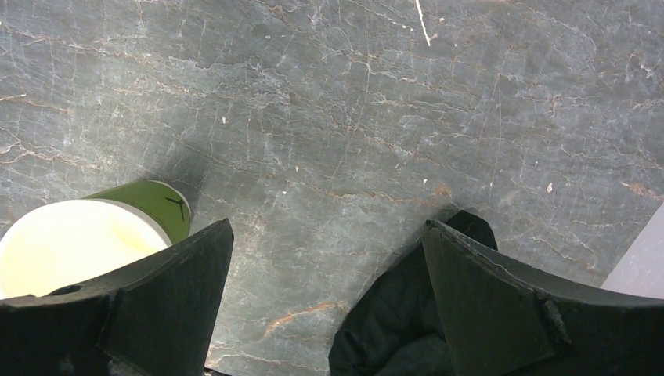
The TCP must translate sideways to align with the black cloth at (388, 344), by 5.5 centimeters to the right.
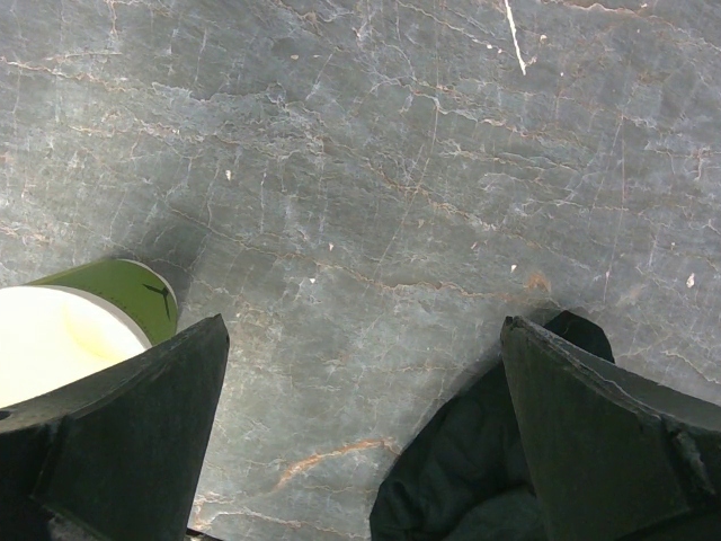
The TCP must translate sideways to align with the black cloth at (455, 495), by 5.8 centimeters to the right.
